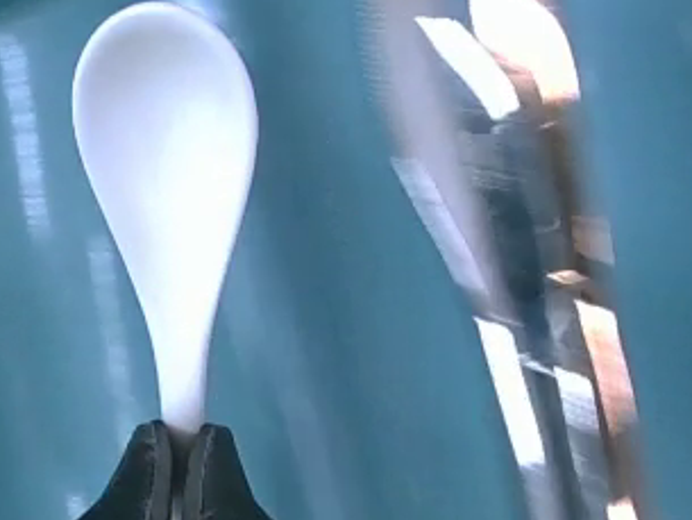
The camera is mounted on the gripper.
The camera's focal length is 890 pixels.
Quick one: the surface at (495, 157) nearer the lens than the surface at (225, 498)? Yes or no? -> No
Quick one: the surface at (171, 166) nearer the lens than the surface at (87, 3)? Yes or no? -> Yes
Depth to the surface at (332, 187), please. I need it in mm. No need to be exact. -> 220 millimeters
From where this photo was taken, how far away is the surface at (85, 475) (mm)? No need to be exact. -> 242 millimeters
